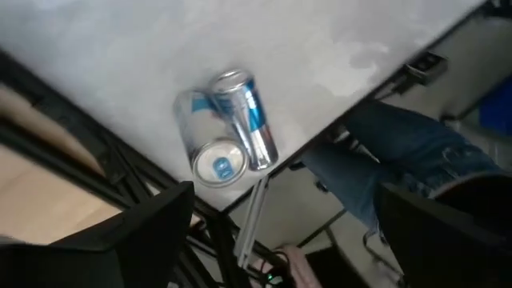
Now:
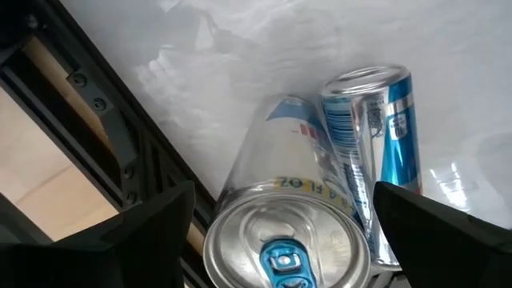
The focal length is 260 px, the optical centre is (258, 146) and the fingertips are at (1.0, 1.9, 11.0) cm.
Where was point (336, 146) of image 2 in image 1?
[226, 116]
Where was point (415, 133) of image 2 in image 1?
[261, 103]
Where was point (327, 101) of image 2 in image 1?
[216, 94]
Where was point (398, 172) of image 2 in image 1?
[256, 123]
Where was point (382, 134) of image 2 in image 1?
[246, 106]
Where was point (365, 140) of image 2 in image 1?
[239, 111]
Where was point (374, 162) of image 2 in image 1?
[245, 120]
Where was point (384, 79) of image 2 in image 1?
[242, 81]
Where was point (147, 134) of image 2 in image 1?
[104, 133]
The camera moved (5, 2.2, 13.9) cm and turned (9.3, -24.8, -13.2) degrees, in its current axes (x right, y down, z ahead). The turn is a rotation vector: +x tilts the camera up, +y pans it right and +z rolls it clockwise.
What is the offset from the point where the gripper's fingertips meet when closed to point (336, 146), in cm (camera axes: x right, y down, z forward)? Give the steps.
In image 1: (226, 116)
Lens distortion: small
Corrected for the turn = (226, 116) rotated by (-9.3, 24.8, 13.2) degrees = (344, 165)
Parallax in y = 165 − 146 = 19 px
Pixels from centre = 165 − 146 = 19 px
Depth = (focal length × move down − pixels from centre × move ahead) ÷ parallax = (260 × 2.2 − 19 × 13.9) ÷ 19 = (572 − 264.1) ÷ 19 = 307.9 ÷ 19 = 16.2 cm
Right of the camera = (x − centre x) × depth ÷ focal length = (336 − 258) × 16.2 ÷ 260 = 4.9 cm
Down from the camera = (y − centre y) × depth ÷ focal length = (146 − 146) × 16.2 ÷ 260 = 0.0 cm
From the fingertips = (right, down, depth) − fingertips = (4.9, 0.0, 16.2) − (1.0, 1.9, 11.0) = (3.9, -1.9, 5.2) cm
Between the fingers? no
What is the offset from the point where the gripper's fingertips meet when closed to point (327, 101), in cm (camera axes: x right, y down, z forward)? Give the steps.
In image 1: (216, 94)
Lens distortion: small
Corrected for the turn = (216, 94) rotated by (-9.3, 24.8, 13.2) degrees = (338, 141)
Parallax in y = 141 − 101 = 40 px
Pixels from centre = 141 − 146 = -5 px
Depth = (focal length × move down − pixels from centre × move ahead) ÷ parallax = (260 × 2.2 − (-5) × 13.9) ÷ 40 = (572 − (-69.5)) ÷ 40 = 641.5 ÷ 40 = 16.0 cm
Right of the camera = (x − centre x) × depth ÷ focal length = (327 − 258) × 16.0 ÷ 260 = 4.2 cm
Down from the camera = (y − centre y) × depth ÷ focal length = (101 − 146) × 16.0 ÷ 260 = -2.8 cm
From the fingertips = (right, down, depth) − fingertips = (4.2, -2.8, 16.0) − (1.0, 1.9, 11.0) = (3.2, -4.7, 5.0) cm
Between the fingers? no
